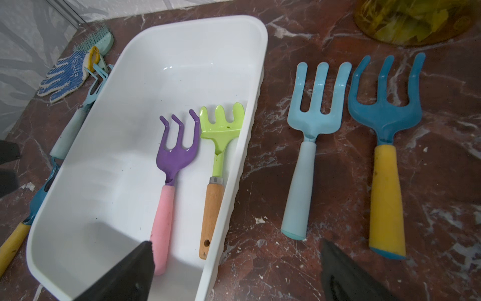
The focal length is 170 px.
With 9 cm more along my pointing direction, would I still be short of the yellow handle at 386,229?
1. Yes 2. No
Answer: 2
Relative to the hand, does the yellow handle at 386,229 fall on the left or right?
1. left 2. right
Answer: 2
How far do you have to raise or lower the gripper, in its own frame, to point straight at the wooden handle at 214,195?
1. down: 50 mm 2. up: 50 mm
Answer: 1
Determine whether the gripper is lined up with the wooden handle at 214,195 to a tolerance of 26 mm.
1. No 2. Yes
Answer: 1
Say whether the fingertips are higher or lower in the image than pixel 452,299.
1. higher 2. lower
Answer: 1
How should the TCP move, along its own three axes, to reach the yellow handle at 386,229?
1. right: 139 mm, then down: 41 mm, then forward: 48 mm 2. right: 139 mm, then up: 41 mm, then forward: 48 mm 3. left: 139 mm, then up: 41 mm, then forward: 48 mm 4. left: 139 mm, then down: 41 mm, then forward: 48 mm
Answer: 1
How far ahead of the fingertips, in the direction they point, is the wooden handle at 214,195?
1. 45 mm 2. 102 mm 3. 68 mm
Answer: 2
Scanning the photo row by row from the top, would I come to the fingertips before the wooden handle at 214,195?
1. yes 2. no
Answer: 2
